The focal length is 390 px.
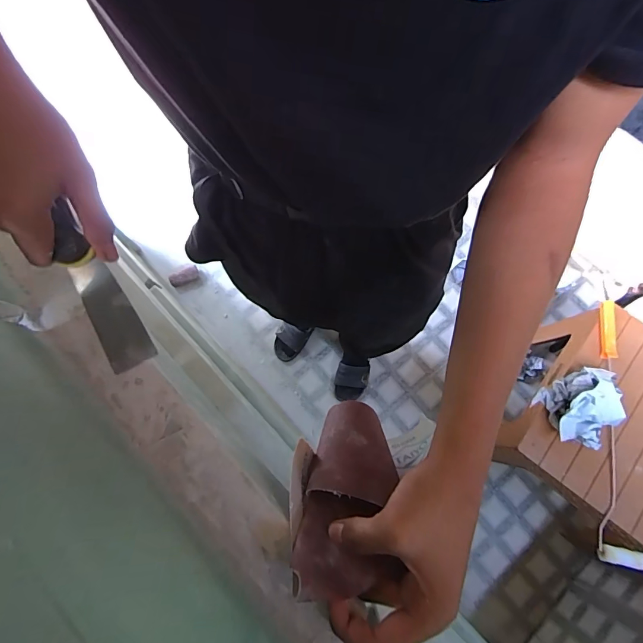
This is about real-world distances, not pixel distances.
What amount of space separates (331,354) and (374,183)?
3.809ft

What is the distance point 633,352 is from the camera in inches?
37.63

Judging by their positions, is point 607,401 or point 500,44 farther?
point 607,401

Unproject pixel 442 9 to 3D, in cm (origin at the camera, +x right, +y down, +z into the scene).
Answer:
(5.4, -13.8, 17.4)

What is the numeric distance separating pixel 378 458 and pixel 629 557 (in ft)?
2.706

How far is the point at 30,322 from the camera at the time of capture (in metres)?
0.315

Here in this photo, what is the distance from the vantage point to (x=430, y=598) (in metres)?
0.240

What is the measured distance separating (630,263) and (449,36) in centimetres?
116.9

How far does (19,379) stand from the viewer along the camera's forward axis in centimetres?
55.5

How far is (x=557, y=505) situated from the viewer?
126.1 centimetres

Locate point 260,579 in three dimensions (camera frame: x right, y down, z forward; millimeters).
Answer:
(-41, 175, 268)

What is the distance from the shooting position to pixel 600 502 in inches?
33.61

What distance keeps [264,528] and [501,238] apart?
27.6 centimetres

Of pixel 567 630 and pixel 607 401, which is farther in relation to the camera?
pixel 567 630

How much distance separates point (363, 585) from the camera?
0.863 feet

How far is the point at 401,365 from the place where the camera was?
1402 millimetres

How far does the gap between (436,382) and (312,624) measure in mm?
1193

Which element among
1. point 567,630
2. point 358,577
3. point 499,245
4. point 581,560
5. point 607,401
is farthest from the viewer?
point 581,560

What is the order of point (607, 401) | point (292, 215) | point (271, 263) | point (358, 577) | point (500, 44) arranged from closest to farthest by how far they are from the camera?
1. point (500, 44)
2. point (358, 577)
3. point (292, 215)
4. point (271, 263)
5. point (607, 401)

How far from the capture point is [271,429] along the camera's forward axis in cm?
133.2

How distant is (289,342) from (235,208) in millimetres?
1023

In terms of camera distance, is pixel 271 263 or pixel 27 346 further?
pixel 27 346

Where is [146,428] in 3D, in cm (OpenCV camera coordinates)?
(-13.1, 8.0, 29.6)
